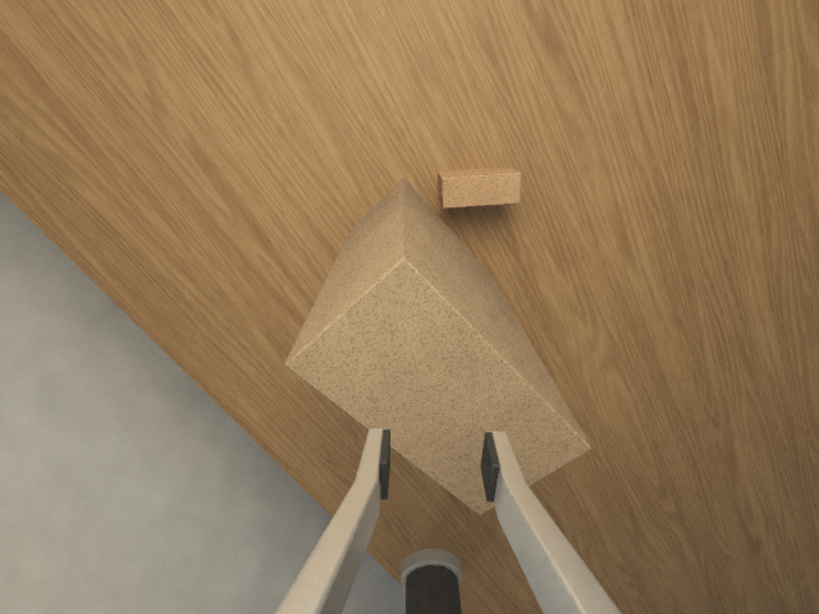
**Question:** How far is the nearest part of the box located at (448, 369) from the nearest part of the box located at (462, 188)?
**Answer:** 0.010 metres

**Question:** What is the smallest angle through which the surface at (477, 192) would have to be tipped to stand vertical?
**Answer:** 90°

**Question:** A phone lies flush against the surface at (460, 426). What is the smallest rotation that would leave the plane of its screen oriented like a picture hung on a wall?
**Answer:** 90°

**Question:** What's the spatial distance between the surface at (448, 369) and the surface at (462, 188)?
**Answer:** 0.188 metres

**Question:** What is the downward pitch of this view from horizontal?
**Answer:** 64°

